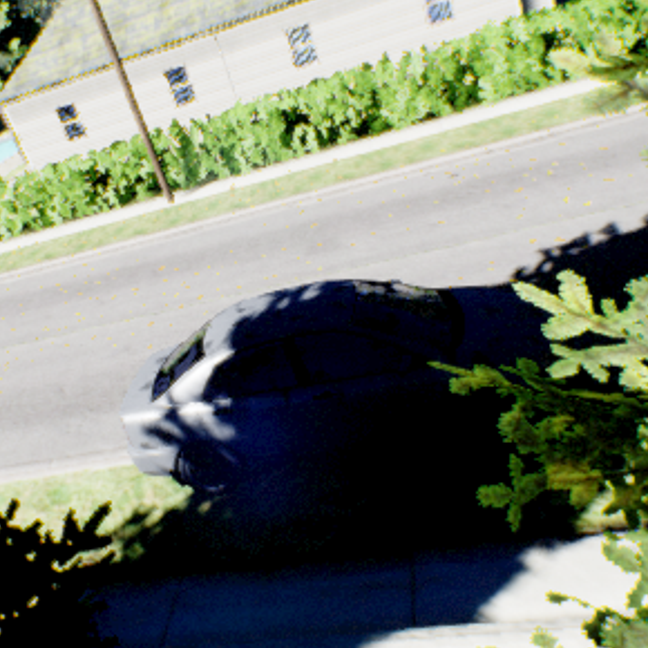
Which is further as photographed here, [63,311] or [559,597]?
[63,311]

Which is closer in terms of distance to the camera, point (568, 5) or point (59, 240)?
point (568, 5)

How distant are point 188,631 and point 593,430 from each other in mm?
4823

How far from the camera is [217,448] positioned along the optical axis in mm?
7565

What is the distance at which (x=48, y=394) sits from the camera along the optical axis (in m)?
11.4

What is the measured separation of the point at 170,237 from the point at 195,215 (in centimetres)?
99

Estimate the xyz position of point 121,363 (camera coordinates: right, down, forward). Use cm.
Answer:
(-341, 65, 1163)

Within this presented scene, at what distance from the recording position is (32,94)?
2753 cm

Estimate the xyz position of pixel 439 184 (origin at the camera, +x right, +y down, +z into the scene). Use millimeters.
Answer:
(2248, -2830, 14753)

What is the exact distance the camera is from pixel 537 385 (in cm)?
252

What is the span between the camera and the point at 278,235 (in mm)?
14822

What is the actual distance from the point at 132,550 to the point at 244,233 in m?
9.24

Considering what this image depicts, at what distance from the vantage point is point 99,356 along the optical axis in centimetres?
1210

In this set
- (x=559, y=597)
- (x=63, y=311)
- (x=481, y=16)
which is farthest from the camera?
(x=481, y=16)

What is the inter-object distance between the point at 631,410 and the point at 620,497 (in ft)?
1.26

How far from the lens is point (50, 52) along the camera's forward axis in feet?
92.3

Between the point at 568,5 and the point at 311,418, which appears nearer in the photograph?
the point at 311,418

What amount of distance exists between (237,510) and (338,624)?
1908 mm

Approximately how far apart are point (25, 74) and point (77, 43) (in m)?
2.54

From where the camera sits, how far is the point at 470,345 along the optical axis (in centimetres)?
720

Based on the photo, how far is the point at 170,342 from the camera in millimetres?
11772

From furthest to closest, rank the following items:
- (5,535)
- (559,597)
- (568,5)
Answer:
1. (568,5)
2. (5,535)
3. (559,597)

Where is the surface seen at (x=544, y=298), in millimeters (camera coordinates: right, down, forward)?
(996, -121, 3448)
